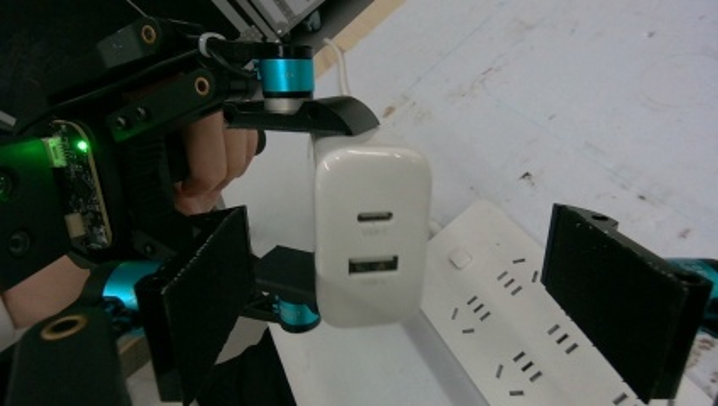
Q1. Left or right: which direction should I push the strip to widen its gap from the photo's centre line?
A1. right

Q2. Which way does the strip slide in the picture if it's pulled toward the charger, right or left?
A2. left

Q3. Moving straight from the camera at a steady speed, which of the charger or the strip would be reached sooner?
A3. the charger

